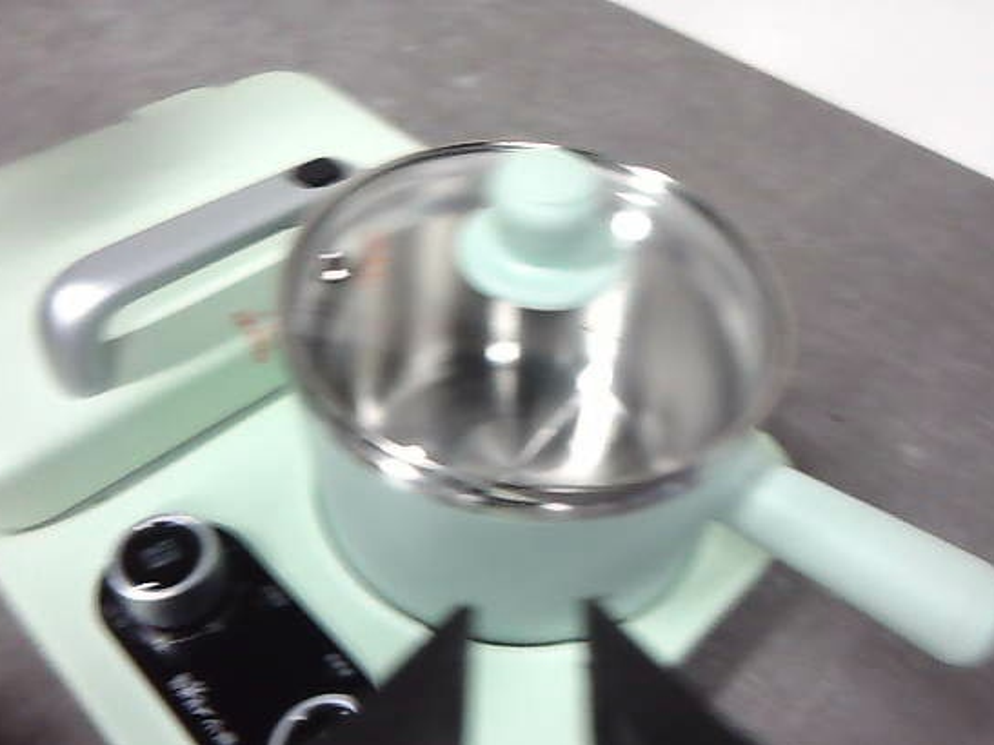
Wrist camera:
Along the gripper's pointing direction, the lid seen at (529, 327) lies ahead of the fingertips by 13.4 centimetres.
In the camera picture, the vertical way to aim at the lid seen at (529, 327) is up.
